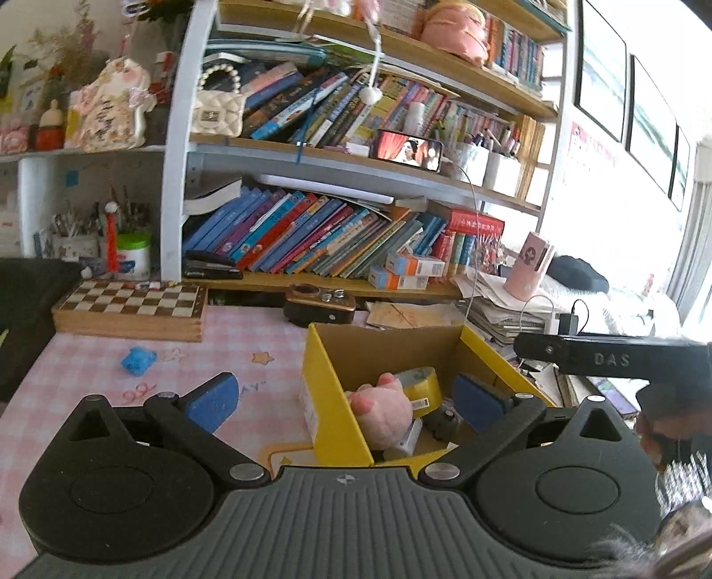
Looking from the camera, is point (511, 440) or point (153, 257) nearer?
point (511, 440)

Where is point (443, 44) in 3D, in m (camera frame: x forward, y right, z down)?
(0.551, 0.218, -0.552)

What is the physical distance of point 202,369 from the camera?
44.9cm

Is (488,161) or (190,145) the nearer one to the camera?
(190,145)

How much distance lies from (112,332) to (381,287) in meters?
0.584

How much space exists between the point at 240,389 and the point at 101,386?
0.670 feet

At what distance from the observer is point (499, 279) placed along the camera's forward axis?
0.833m

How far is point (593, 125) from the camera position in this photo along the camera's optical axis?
1096mm

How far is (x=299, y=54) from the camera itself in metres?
0.507

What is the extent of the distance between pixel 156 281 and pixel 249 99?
1.332 feet

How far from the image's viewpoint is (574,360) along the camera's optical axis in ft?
0.477

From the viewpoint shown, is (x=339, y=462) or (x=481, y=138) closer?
(x=339, y=462)

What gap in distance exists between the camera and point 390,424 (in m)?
0.319

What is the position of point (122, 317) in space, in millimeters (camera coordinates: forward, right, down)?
(450, -356, 34)

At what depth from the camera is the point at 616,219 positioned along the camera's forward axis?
138.8 cm

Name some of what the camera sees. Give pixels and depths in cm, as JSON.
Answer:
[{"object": "wooden chessboard box", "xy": [133, 306], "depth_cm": 47.7}, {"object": "brown radio", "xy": [320, 305], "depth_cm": 61.2}, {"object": "yellow cardboard box", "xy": [333, 401], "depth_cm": 29.9}, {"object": "yellow tape roll", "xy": [419, 385], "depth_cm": 38.1}, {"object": "pink plush toy", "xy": [385, 411], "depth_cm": 32.2}]

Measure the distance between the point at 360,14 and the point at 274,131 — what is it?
31.8 cm

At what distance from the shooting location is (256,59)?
0.516m
